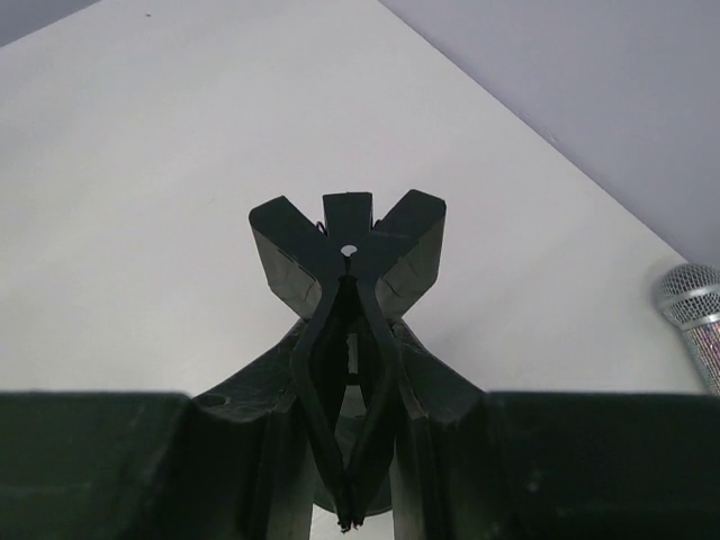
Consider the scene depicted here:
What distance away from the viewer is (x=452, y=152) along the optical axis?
1.395 feet

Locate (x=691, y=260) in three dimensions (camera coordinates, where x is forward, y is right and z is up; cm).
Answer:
(37.3, 28.2, 0.8)

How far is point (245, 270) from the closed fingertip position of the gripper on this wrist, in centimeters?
25.5

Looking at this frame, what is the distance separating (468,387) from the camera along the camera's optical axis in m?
0.085

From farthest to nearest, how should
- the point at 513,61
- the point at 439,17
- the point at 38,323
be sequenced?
the point at 439,17 > the point at 513,61 > the point at 38,323

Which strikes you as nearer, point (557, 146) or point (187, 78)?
point (557, 146)

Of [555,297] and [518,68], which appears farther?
[518,68]

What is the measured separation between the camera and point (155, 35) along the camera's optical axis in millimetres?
507

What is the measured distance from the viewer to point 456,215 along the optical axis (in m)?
0.398

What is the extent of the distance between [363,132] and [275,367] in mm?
379

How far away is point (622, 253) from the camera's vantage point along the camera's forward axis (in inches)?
14.85

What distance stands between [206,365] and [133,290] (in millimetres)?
98

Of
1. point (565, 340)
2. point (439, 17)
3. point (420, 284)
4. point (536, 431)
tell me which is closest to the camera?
point (536, 431)

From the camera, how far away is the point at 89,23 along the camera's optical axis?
0.520 metres

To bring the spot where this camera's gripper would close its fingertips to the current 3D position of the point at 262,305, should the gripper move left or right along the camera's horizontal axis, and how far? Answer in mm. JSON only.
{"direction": "left", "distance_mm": 81}

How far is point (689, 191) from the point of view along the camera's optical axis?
342 mm

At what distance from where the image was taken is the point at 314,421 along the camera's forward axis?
0.079 meters

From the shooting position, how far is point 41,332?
1.211ft

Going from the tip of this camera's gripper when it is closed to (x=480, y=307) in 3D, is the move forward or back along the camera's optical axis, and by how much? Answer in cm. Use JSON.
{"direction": "forward", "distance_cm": 21.4}

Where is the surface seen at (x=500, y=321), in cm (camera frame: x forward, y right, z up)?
(35.8, 11.3, -4.2)

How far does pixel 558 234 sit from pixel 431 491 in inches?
14.57

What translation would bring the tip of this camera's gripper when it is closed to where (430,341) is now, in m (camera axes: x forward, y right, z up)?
(0.204, 0.058, -0.040)

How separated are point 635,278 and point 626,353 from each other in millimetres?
68

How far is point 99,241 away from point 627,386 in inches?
18.25

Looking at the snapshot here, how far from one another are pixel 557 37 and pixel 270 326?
1.097 feet

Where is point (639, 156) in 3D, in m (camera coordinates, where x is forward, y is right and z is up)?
(0.359, 0.229, 0.093)

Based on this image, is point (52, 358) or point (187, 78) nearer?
point (52, 358)
